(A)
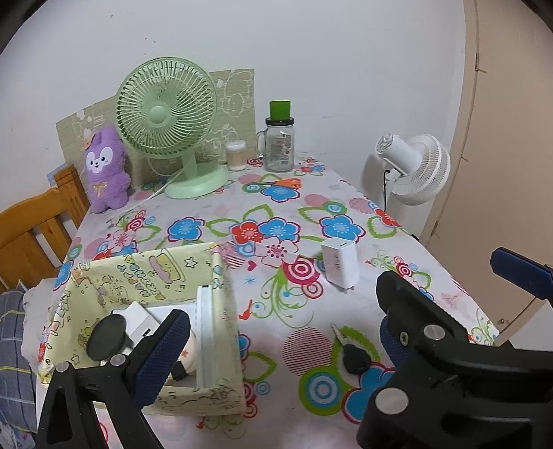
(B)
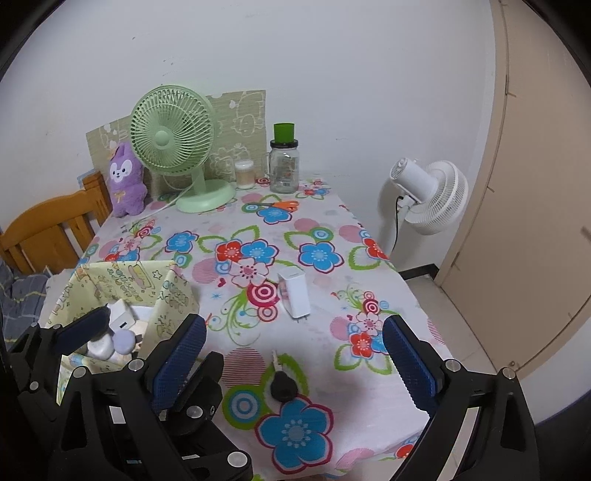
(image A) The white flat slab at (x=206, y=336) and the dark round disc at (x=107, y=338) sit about 125 mm from each other.
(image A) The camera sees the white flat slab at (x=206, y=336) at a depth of 191 mm.
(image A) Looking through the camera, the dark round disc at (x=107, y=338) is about 180 mm away.
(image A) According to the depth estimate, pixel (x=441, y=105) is 789 mm from the camera.
